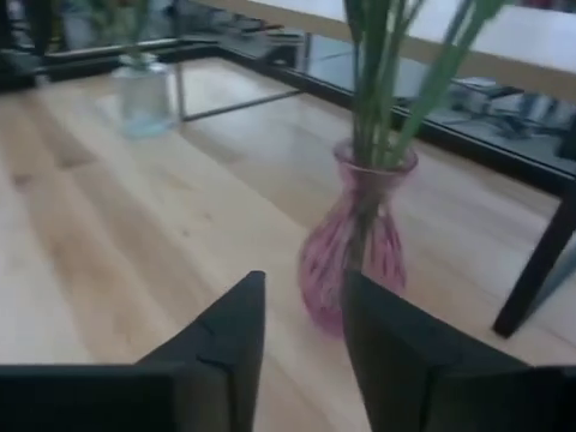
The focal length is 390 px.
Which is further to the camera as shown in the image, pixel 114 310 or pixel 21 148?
pixel 21 148

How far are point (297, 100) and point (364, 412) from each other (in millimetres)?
451

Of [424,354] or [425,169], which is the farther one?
[425,169]

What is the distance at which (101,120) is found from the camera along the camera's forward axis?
1.527 ft

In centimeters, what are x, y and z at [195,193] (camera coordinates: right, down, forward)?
(-8.4, -2.0, 34.6)

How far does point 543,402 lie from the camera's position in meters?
0.040

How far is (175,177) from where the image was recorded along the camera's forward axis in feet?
1.206

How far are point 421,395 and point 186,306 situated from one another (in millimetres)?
200

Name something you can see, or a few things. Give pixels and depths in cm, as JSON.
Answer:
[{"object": "pink vase", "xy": [327, 262], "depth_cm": 21.0}]

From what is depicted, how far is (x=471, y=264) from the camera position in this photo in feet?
0.960

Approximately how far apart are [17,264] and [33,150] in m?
0.189

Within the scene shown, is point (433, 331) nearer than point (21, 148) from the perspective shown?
Yes

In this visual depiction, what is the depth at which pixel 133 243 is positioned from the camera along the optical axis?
28.7 cm

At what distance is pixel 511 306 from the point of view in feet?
0.761

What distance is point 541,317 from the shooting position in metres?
0.254

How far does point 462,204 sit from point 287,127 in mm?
221

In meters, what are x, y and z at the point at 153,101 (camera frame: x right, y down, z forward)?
(-0.155, -0.132, 0.439)

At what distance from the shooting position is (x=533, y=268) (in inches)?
8.35
